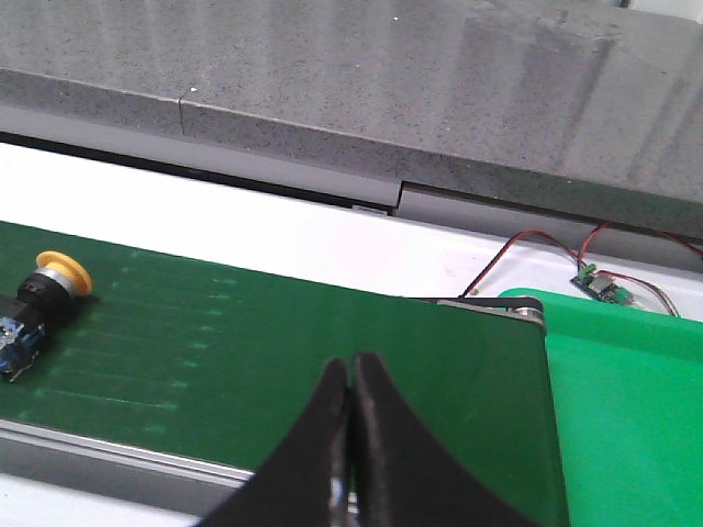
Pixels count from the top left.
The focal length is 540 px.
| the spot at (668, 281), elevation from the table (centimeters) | 0.0 |
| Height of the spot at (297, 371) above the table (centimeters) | 6.8 |
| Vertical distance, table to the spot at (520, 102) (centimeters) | 9.1 |
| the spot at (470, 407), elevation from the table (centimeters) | 6.8 |
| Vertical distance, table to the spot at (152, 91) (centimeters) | 9.4 |
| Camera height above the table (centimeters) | 34.9 |
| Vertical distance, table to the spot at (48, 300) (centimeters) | 9.0 |
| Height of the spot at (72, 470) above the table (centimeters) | 2.7 |
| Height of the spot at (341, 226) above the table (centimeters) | 0.0 |
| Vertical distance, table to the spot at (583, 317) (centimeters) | 2.5 |
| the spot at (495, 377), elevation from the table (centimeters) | 6.8 |
